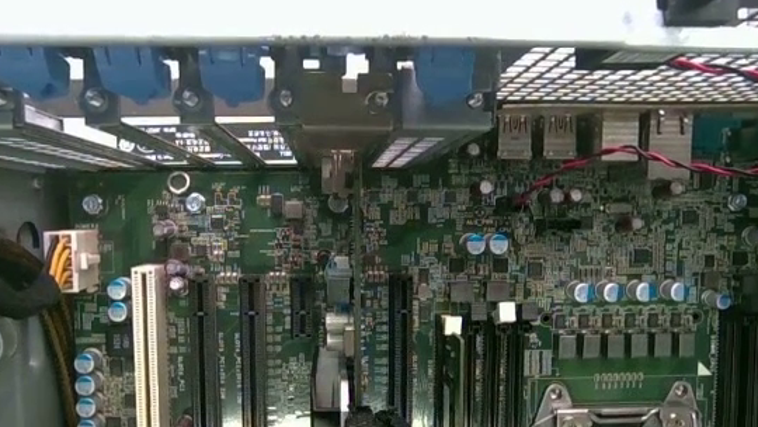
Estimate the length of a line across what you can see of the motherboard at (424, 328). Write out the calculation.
True size: about 27.5 cm
Edges: (75, 315), (721, 340)
Size in the image = sqrt((721 - 75)^2 + (340 - 315)^2) = 646 px
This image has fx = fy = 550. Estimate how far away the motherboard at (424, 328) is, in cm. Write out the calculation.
Distance from the camera = focal length * true size / size in the image = 550 * 27.5 / 646 = 23.4 cm
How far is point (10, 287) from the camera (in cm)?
17.1
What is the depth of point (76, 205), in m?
0.224
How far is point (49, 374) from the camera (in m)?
0.222
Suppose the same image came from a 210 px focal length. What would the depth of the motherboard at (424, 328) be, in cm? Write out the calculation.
Distance from the camera = focal length * true size / size in the image = 210 * 27.5 / 646 = 8.9 cm
